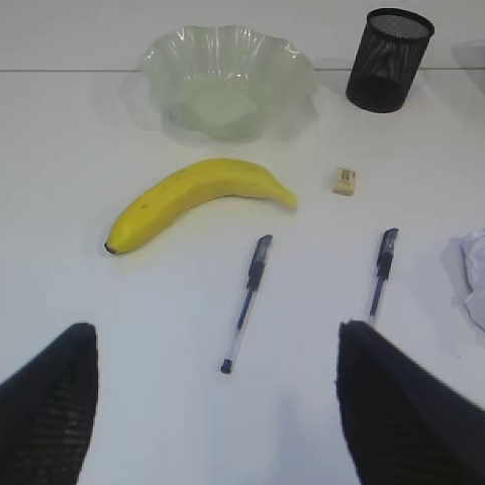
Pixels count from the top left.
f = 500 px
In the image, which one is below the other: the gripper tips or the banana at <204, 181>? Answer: The gripper tips.
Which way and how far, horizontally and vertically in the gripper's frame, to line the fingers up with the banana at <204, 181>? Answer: Left by 0.9cm; down by 6.5cm.
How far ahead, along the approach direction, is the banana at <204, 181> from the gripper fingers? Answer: About 38.2cm.
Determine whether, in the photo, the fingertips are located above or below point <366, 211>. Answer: Below.
